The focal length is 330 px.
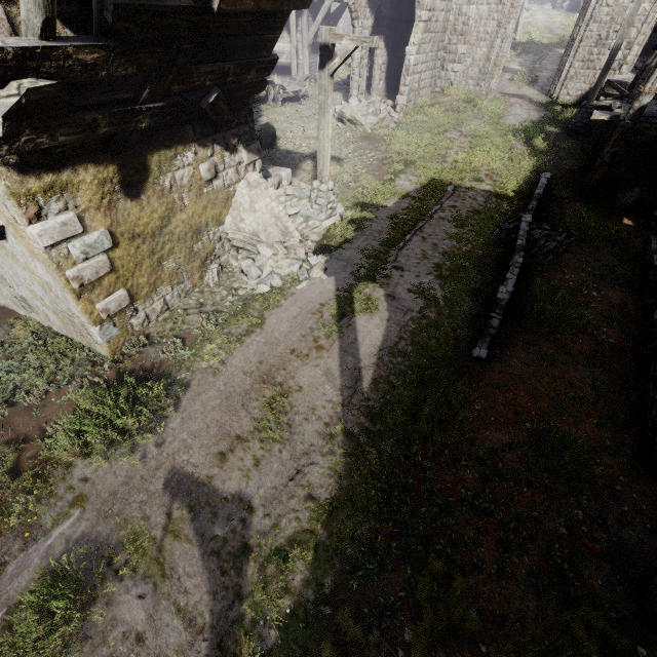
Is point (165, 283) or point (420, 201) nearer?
point (165, 283)

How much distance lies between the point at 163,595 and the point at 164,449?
2062mm

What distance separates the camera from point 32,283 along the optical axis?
6.48 metres

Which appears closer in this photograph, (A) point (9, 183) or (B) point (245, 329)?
(A) point (9, 183)

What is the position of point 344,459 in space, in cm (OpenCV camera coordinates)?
(26, 215, 539)

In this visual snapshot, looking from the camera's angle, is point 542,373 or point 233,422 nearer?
point 233,422

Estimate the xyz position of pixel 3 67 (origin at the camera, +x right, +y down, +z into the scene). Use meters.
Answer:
(-3.49, -2.80, 3.53)

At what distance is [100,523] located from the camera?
4859 mm

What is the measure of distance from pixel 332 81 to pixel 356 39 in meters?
1.19

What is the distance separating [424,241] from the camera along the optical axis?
992 cm

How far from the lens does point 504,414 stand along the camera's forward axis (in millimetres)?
6188

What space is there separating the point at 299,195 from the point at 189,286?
4.90 m

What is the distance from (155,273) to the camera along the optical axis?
7.42 metres

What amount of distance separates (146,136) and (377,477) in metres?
7.45

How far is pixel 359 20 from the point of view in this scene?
17.0 m

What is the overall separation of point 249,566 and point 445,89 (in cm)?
2583

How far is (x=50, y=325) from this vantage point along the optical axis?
768 centimetres

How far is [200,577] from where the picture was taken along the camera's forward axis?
4.42 metres

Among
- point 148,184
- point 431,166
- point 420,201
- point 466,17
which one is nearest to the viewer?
point 148,184

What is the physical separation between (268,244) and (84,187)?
4.51 metres

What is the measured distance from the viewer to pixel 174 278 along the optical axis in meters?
7.95

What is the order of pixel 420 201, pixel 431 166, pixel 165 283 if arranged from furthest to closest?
pixel 431 166 → pixel 420 201 → pixel 165 283

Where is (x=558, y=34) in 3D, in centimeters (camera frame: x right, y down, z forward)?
(2192, -2798, 3125)
